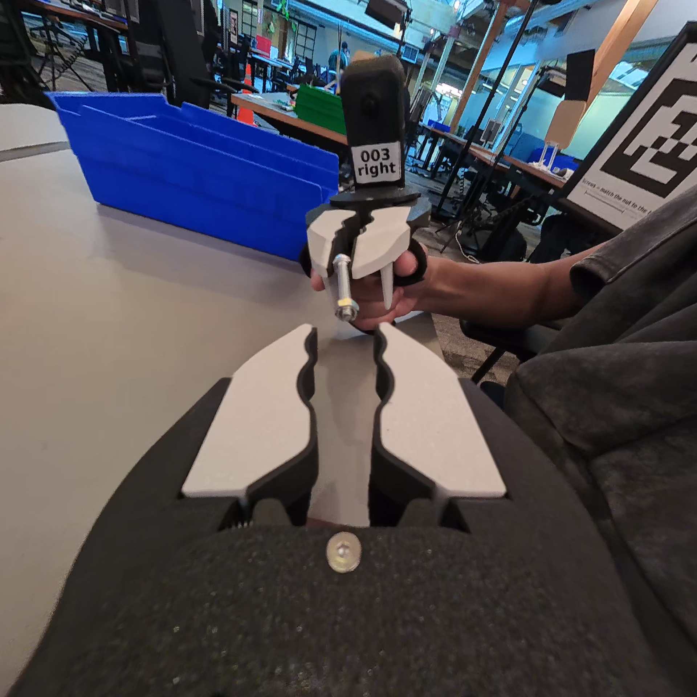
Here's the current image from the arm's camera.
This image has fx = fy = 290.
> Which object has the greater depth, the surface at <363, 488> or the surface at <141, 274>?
surface at <141, 274>
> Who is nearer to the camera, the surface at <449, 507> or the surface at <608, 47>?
surface at <449, 507>
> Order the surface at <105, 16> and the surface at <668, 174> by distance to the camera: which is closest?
surface at <668, 174>
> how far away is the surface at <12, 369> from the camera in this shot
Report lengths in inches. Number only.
7.4
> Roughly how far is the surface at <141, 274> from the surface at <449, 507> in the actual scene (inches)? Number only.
13.3
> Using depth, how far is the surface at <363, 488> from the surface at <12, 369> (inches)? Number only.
9.5
